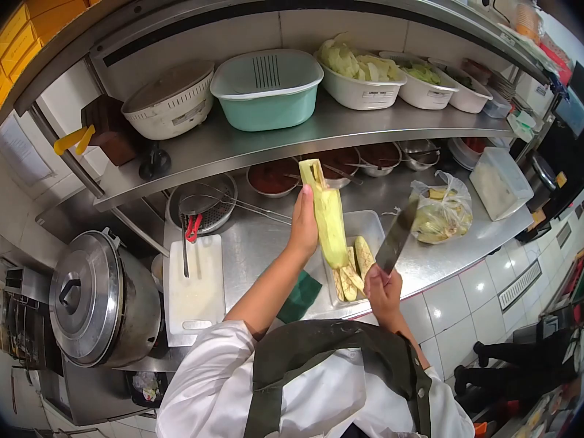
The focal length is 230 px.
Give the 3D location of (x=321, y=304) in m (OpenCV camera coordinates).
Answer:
(0.085, 0.247, 0.617)

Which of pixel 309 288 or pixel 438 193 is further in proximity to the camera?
pixel 438 193

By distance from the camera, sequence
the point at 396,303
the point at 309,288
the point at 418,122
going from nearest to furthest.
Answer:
the point at 396,303 < the point at 418,122 < the point at 309,288

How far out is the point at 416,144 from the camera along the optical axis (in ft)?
2.802

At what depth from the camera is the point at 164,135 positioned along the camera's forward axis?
1.308 feet

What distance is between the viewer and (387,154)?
76.3 centimetres

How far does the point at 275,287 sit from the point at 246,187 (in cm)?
52.4

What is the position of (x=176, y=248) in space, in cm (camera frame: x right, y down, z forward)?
(-40.6, 10.3, 71.4)

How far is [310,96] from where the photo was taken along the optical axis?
0.401m

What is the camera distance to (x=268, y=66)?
50.1cm

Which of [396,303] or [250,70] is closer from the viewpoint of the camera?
[396,303]

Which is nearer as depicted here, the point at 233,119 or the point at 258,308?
the point at 258,308

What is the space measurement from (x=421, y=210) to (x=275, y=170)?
1.650ft

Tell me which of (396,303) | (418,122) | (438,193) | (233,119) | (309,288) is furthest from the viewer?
(438,193)

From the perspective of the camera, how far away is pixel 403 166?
2.827 ft

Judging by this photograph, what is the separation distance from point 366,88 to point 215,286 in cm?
67.4

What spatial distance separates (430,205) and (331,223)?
0.487m

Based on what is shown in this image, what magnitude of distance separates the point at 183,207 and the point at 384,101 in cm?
67.9

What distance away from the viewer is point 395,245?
0.272 meters

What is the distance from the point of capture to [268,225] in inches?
29.70

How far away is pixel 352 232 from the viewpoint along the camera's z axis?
70.2 cm

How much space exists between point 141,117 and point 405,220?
0.495 meters

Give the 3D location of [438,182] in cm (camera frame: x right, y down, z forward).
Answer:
(64.1, -16.2, 82.5)
